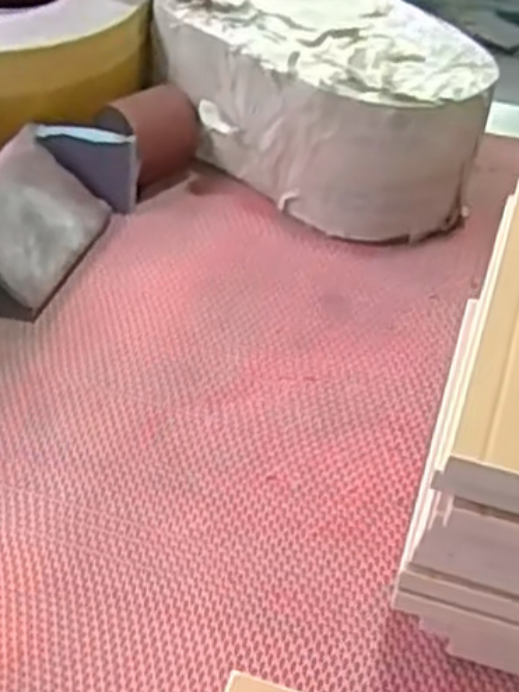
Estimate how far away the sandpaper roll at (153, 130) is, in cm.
80.1
